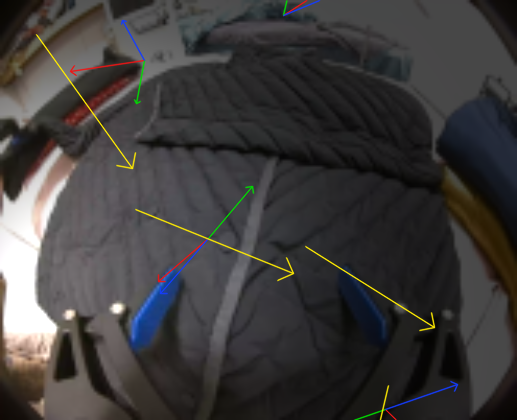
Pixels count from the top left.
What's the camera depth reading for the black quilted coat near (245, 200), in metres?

0.160

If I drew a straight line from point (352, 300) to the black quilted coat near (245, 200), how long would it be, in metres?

0.108

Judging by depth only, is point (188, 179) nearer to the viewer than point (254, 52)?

Yep.

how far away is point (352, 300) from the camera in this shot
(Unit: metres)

0.093

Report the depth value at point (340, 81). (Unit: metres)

0.192

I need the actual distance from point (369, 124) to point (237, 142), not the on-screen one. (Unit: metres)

0.151

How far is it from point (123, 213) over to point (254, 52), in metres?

0.440

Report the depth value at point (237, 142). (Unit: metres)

0.199

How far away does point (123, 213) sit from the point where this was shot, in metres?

0.168

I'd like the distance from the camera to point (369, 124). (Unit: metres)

0.181

